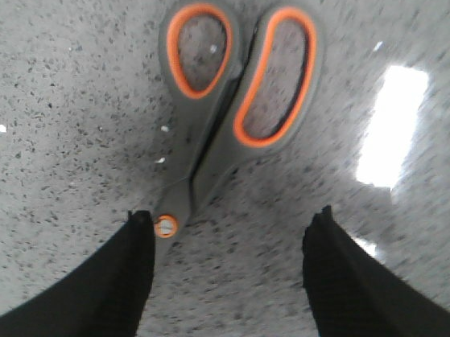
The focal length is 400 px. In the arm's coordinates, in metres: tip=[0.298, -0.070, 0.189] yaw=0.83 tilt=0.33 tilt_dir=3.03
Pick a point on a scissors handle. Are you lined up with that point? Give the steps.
Scissors handle: at (233, 147)
Spot straight below the gripper: (258, 185)
Error right in the image ≈ -0.010 m
Error up in the image ≈ 0.019 m
Image right, in the arm's axes = (cos(yaw), sin(yaw)) = (cos(0.83), sin(0.83)) = (0.675, 0.738)
Image up, in the arm's axes = (-sin(yaw), cos(yaw)) = (-0.738, 0.675)
Move = error right · image right + error up · image up = -0.010 · (0.675, 0.738) + 0.019 · (-0.738, 0.675) = (-0.021, 0.005) m
Goal = tip + move = (0.298, -0.070) + (-0.021, 0.005) = (0.277, -0.065) m
Length of the move = √((-0.021)² + 0.005²) = 0.022 m
Lined up (within 0.02 m)? 0.022 ≥ 0.02, so no
